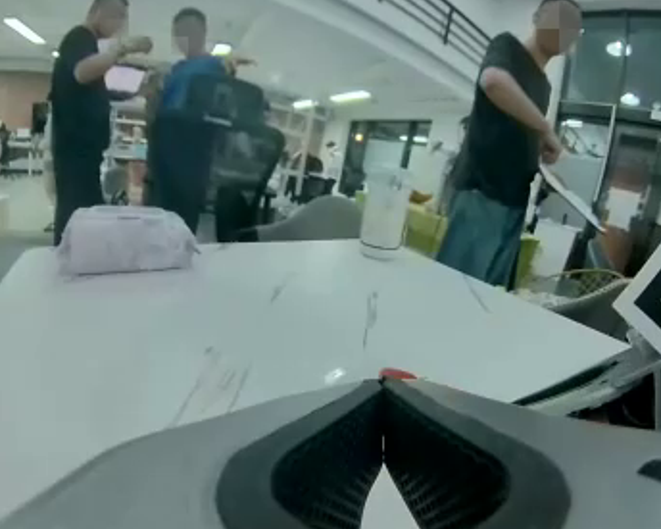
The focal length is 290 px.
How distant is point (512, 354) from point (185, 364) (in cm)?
33.3

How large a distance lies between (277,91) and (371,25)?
1373 millimetres

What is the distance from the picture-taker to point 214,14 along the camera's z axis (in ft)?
8.579

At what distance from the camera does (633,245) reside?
2849mm

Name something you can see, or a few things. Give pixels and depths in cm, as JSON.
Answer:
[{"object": "wrapped tissue pack", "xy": [127, 239], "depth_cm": 32.8}]

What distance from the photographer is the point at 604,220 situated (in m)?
3.179

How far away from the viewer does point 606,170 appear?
3050 mm

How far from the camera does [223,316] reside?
0.301 m

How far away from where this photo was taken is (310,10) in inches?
94.54

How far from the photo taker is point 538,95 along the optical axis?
826mm

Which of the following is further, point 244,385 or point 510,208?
point 510,208

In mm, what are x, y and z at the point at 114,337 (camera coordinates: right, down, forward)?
(-192, 67, 233)

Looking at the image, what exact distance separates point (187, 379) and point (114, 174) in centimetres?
311.7

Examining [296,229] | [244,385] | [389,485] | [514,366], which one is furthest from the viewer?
[296,229]

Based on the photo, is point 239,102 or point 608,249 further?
point 608,249

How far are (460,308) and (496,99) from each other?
780mm

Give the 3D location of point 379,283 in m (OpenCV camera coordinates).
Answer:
(0.076, 0.031, 0.449)

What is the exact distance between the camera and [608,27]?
2463 mm
